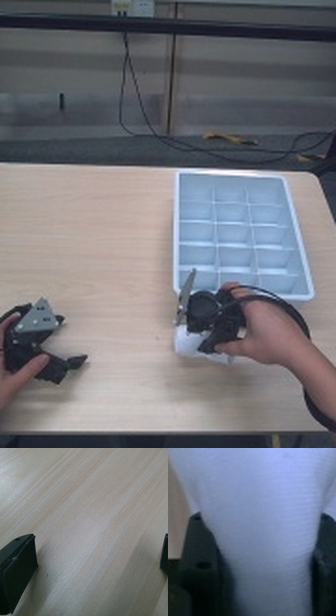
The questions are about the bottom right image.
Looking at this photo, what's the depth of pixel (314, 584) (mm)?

88 mm

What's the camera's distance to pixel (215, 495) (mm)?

91 mm

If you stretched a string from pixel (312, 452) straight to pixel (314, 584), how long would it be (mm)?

32 mm

